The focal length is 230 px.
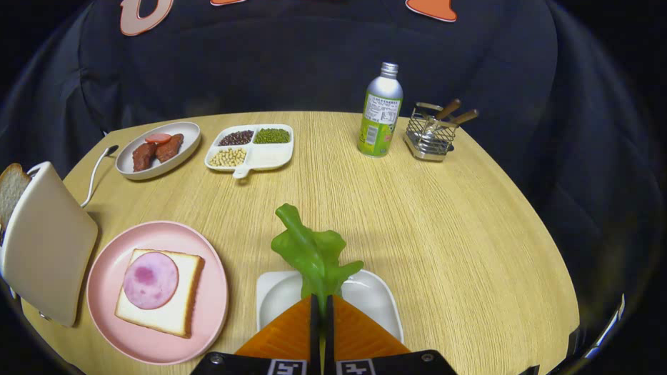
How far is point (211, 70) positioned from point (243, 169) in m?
0.491

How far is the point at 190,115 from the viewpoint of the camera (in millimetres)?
674

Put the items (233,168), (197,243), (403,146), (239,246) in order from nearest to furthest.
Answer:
(197,243) → (239,246) → (233,168) → (403,146)

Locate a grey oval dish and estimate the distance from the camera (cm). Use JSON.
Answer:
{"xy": [126, 163], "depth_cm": 36.0}

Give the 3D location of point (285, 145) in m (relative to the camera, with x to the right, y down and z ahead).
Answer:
(-0.091, -0.093, 0.434)

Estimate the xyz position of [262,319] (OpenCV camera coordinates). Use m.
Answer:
(-0.070, 0.149, 0.189)

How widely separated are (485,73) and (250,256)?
0.856m

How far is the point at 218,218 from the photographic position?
30.3 cm

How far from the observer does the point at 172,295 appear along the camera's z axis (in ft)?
0.580

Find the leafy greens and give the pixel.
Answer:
(313, 251)

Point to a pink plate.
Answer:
(106, 279)

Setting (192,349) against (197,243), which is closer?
(192,349)

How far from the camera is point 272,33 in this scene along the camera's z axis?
1.620 feet

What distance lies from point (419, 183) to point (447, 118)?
0.165 m

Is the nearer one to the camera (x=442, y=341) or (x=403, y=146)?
(x=442, y=341)

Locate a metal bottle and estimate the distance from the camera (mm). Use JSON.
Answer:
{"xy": [380, 110], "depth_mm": 383}

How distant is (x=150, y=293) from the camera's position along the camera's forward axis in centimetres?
16.8

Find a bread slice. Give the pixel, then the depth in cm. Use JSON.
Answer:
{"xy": [185, 291], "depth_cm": 18.7}

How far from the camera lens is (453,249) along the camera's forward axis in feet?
0.961

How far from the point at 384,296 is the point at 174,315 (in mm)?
226

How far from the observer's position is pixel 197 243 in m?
0.240

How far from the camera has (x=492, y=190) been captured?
41.1 centimetres

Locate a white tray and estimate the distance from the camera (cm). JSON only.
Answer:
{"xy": [281, 291], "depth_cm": 22.2}
